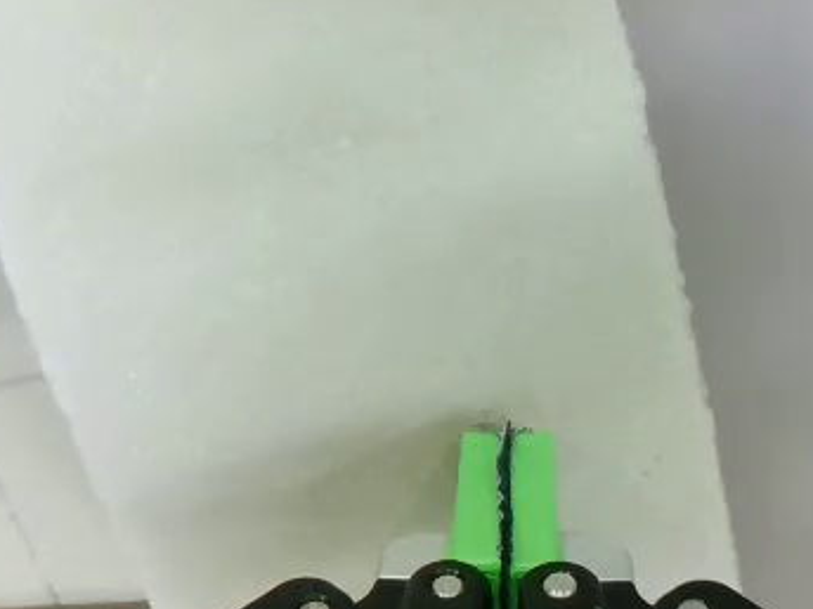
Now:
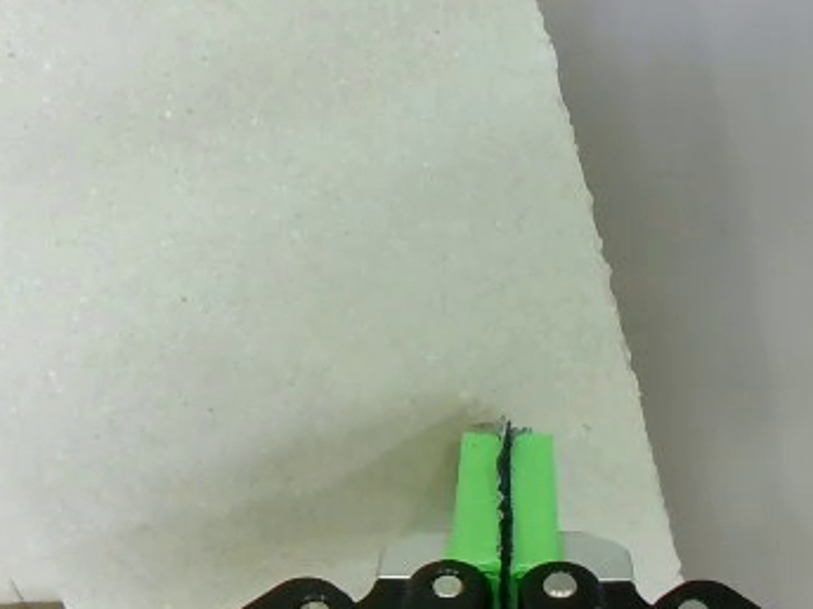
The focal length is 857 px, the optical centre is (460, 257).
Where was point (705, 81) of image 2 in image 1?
[726, 124]
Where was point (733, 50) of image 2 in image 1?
[752, 96]
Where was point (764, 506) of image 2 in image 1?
[774, 520]
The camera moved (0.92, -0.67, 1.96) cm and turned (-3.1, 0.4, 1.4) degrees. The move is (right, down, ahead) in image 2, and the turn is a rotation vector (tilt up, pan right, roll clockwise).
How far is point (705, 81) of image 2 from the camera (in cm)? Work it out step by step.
Match in image 1: (726, 124)
Lens distortion: too large to triangulate
Estimated depth ≈ 20.3 cm
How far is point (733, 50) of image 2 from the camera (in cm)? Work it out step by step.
Match in image 1: (752, 96)
Lens distortion: too large to triangulate
Estimated depth ≈ 20.1 cm
